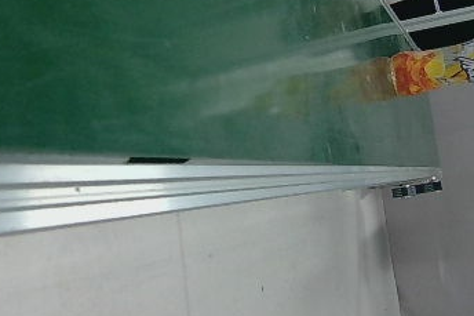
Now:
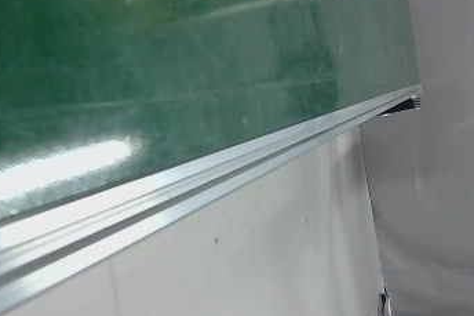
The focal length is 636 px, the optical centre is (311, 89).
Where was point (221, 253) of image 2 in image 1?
[266, 300]
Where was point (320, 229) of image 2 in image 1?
[348, 299]
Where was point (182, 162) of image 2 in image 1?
[281, 160]
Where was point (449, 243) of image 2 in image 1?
out of view
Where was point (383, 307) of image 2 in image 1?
out of view
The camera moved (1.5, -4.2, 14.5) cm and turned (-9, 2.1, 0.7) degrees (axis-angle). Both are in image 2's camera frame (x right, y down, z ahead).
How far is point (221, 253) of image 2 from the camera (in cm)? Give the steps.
Same point in image 1: (266, 300)
Lens distortion: small
With the camera's turn undone = (266, 300) rotated by (9, -2.1, -0.7) degrees = (247, 195)
Parallax in y = 195 − 253 = -58 px
Pixels from centre = 195 − 89 = 106 px
Depth = (focal length × move down − pixels from centre × move ahead) / parallax = (636 × (-4.2) − 106 × 14.5) / (-58) = (-2671.2 − 1537) / (-58) = -4208.2 / (-58) = 72.6 cm
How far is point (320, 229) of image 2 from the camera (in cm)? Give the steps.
Same point in image 1: (348, 299)
Lens distortion: small
With the camera's turn undone = (348, 299) rotated by (9, -2.1, -0.7) degrees = (326, 192)
Parallax in y = 192 − 229 = -37 px
Pixels from centre = 192 − 89 = 103 px
Depth = (focal length × move down − pixels from centre × move ahead) / parallax = (636 × (-4.2) − 103 × 14.5) / (-37) = (-2671.2 − 1493.5) / (-37) = -4164.7 / (-37) = 112.6 cm
